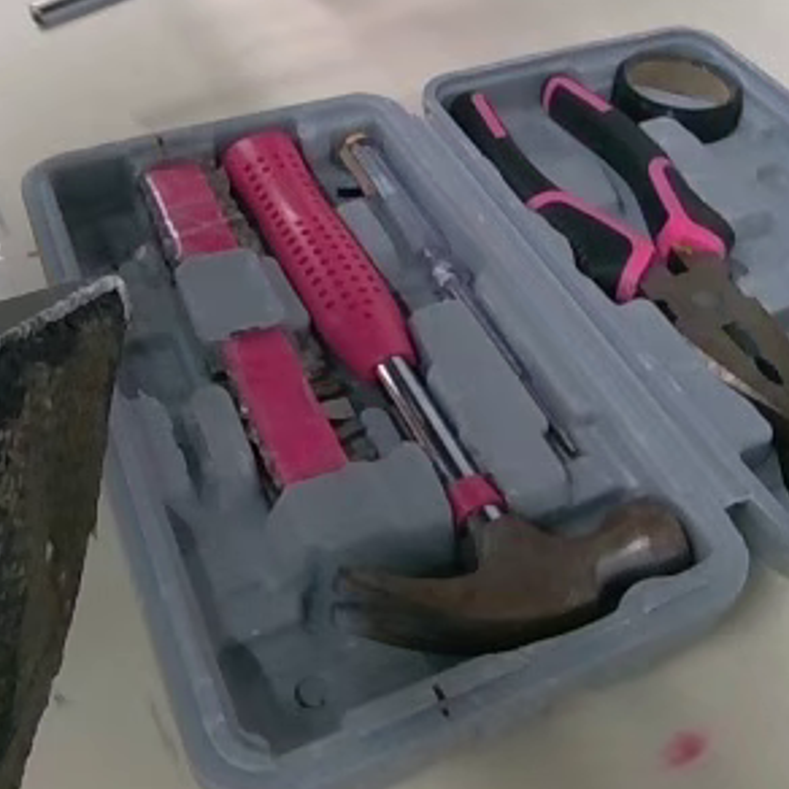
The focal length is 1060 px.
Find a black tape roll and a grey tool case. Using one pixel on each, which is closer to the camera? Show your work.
Black tape roll: at (655, 85), depth ≈ 35.8 cm
Grey tool case: at (301, 717), depth ≈ 19.8 cm
Depths: 19.8 < 35.8
Answer: grey tool case
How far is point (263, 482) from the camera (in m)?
0.235
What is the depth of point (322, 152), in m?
0.332
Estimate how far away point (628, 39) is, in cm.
37.6
